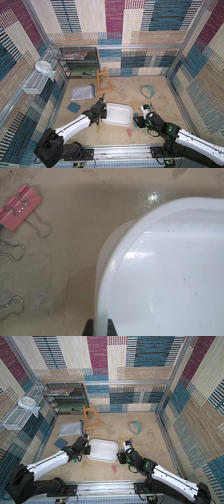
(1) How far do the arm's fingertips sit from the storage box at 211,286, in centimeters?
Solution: 13.7 cm
